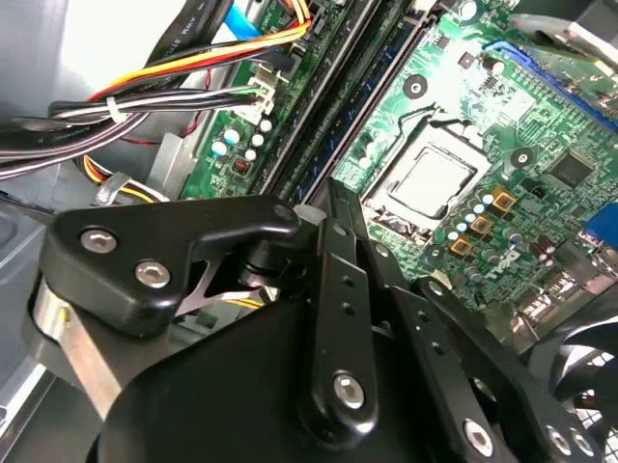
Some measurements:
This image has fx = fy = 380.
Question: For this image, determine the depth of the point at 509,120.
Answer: 197 mm

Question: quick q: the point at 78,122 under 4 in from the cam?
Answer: no

